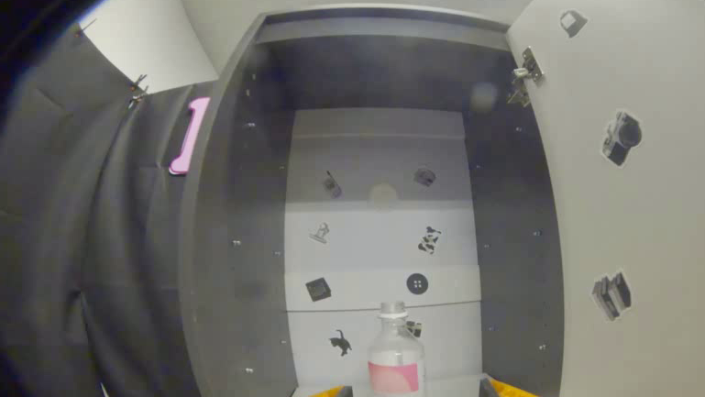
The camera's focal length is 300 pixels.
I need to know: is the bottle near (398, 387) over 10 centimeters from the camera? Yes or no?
Yes.

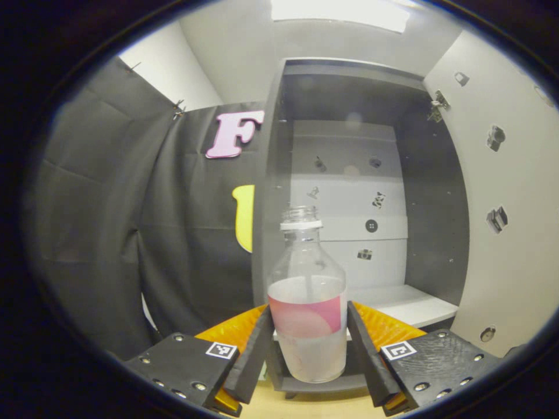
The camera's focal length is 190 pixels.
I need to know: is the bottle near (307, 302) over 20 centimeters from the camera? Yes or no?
No.

